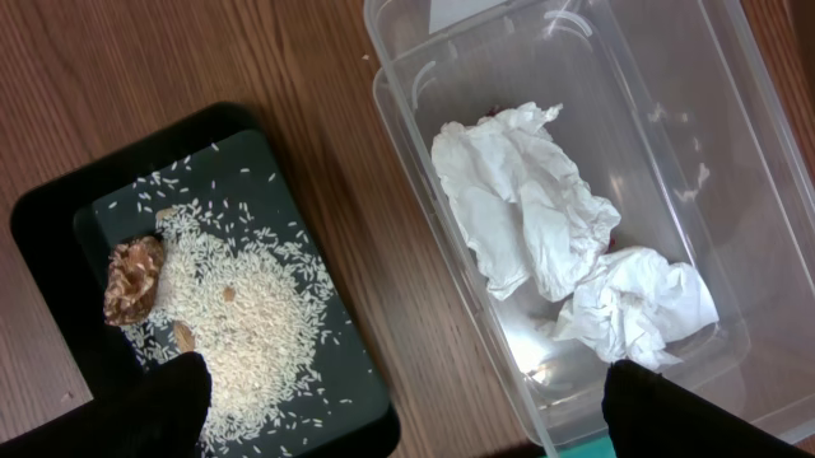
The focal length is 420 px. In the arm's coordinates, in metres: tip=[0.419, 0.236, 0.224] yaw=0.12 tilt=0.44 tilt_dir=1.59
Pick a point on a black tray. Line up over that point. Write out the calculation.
Black tray: at (69, 229)
Where the gripper would land: (394, 267)
Offset right in the picture ~ -0.249 m
Offset up in the picture ~ 0.027 m
Picture right, in the arm's axes = (cos(yaw), sin(yaw)) = (cos(0.12), sin(0.12)) = (0.993, 0.120)
Picture up, in the arm's axes = (-sin(yaw), cos(yaw)) = (-0.120, 0.993)
Move = offset right * picture right + offset up * picture up = -0.249 * (0.993, 0.120) + 0.027 * (-0.120, 0.993) = (-0.250, -0.003) m
Goal = tip + move = (0.419, 0.236) + (-0.250, -0.003) = (0.169, 0.233) m
Length of the move = sqrt((-0.250)**2 + (-0.003)**2) = 0.250 m
Lined up to begin with (within 0.02 m)? 0.250 >= 0.02, so no
